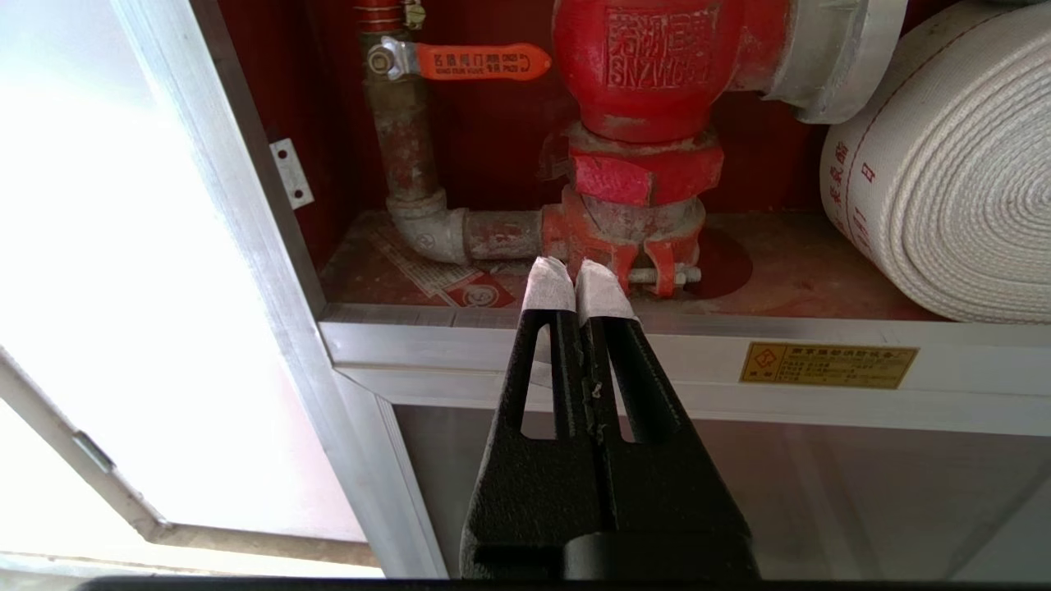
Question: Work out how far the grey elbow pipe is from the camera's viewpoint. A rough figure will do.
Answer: about 37 cm

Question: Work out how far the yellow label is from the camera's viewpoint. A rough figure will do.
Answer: about 31 cm

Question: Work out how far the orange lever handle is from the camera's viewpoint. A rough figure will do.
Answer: about 27 cm

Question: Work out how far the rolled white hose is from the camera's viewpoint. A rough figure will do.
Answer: about 28 cm

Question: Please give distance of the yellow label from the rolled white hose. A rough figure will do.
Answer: about 12 cm

